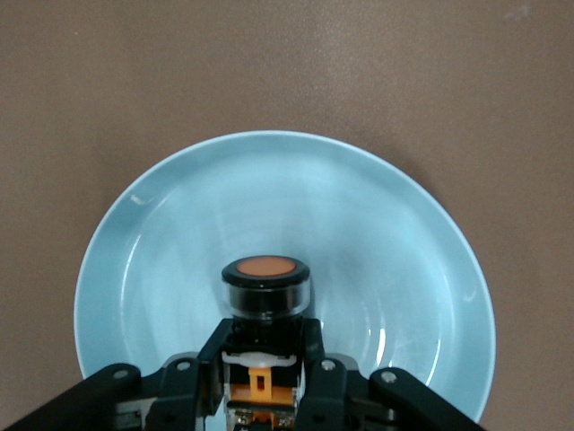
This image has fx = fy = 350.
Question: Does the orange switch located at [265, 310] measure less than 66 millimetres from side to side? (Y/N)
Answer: Y

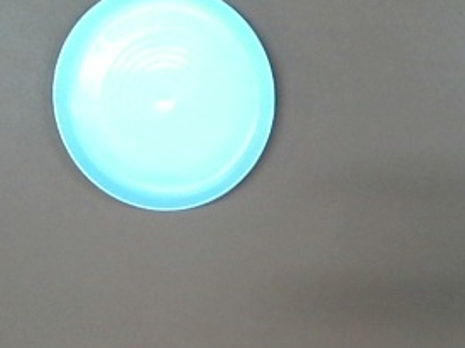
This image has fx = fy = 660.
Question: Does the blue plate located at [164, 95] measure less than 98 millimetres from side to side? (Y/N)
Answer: N

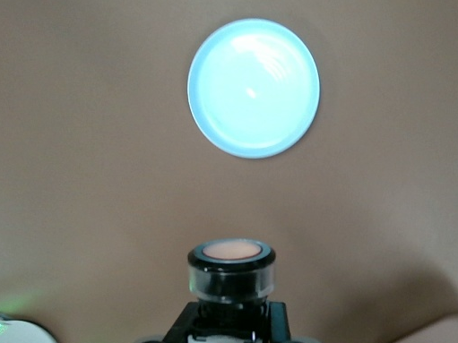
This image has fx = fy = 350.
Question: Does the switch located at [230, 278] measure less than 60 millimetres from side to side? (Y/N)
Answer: Y

